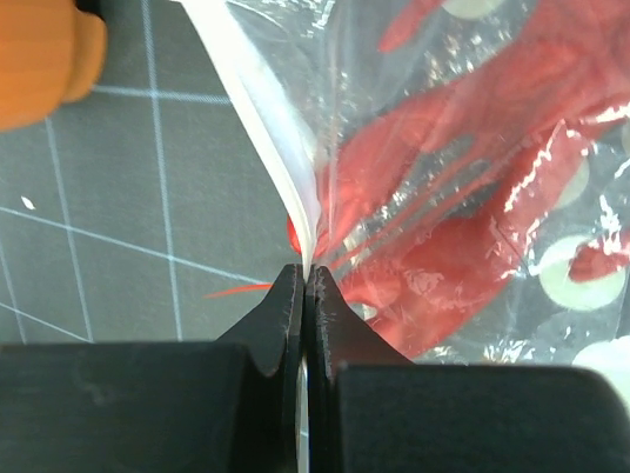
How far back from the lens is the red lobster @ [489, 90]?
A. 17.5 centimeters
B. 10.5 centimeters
A.
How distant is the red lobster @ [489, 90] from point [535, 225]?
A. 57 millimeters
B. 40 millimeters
A.
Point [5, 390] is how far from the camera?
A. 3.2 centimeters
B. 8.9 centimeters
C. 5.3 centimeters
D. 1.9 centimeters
A.
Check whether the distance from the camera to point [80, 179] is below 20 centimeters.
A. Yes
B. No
B.
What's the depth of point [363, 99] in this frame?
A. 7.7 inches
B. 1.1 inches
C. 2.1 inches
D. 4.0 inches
A.
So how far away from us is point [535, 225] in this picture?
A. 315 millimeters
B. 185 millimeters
B.
